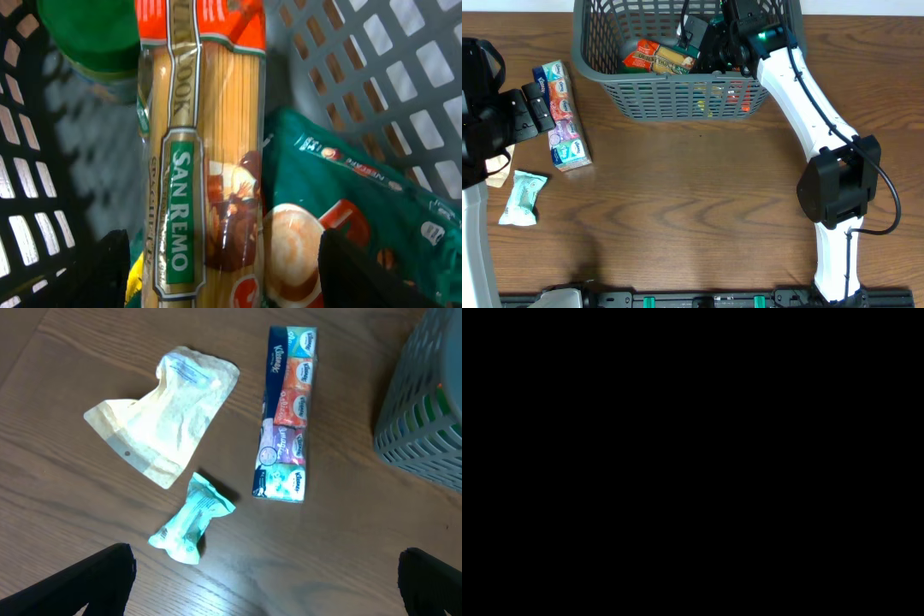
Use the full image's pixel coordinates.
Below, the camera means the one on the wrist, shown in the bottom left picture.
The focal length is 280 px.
How far forward along the gripper's pointing direction does the small teal packet @ 192,517 sit relative to the gripper's fingertips? (in cm) Roughly is fine. Use a full sentence. In the pointing direction, the distance still to close between the jaws and the small teal packet @ 192,517 is 25 centimeters.
In this image, is the beige pouch @ 166,410 less than 80 centimeters from the tips of the fingers? Yes.
The small teal packet @ 192,517, left or right of the fingertips, and how much? (in cm) Roughly is fine. Use a full sentence. Taken left-right from the claw, the small teal packet @ 192,517 is located 10 centimeters left.
